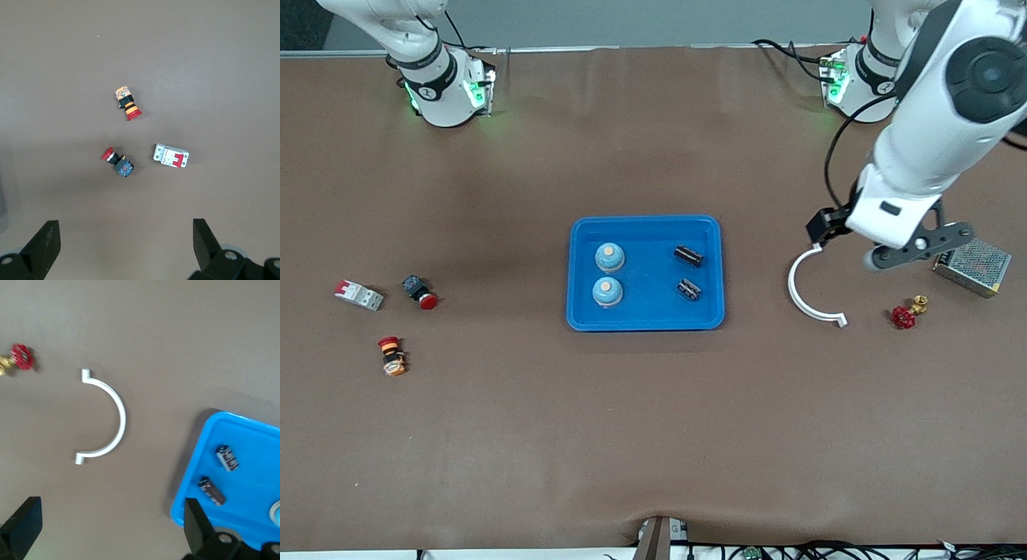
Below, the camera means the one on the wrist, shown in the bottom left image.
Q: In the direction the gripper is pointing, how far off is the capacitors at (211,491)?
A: 32.3 centimeters
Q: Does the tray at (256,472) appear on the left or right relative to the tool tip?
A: right
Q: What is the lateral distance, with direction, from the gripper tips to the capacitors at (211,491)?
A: 18.1 centimeters right
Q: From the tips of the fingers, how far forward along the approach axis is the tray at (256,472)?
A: 33.9 centimeters
